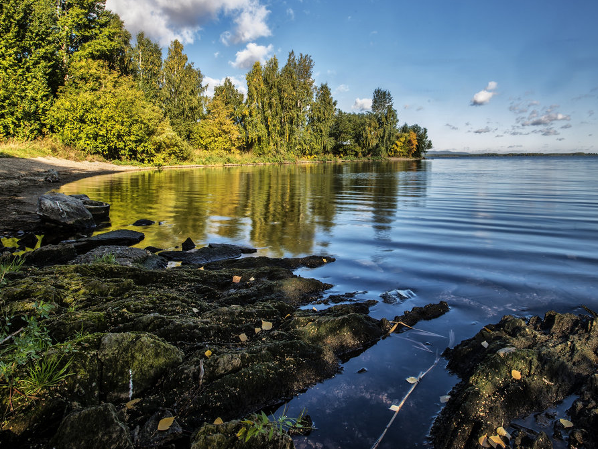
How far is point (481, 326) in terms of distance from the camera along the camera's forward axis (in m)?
4.45

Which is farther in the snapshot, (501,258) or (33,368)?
(501,258)

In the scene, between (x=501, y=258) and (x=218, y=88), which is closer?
(x=501, y=258)

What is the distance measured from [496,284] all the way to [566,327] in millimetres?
1841

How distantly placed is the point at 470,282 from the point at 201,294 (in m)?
4.34

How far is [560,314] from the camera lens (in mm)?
4228

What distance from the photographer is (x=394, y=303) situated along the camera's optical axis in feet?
17.1

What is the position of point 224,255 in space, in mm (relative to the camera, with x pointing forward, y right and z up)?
(7849, -1571, -655)

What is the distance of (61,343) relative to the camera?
3014 mm

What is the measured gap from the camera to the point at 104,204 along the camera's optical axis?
12.3m

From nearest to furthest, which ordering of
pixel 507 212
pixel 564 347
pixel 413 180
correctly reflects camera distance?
pixel 564 347
pixel 507 212
pixel 413 180

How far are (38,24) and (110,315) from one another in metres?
43.8

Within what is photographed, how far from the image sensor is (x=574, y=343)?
3.54 metres

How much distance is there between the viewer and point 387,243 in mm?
8840

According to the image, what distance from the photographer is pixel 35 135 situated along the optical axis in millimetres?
34002

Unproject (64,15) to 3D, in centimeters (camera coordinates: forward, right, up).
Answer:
(3907, -2412, 2152)

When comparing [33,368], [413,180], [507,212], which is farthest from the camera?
[413,180]

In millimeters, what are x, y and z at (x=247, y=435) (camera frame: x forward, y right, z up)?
(2230, -306, -1281)

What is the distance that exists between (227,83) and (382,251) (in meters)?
63.9

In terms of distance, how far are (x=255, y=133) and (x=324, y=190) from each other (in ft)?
136

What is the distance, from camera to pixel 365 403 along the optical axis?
3.10m

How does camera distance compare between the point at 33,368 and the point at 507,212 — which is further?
the point at 507,212

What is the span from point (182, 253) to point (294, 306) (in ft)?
12.4
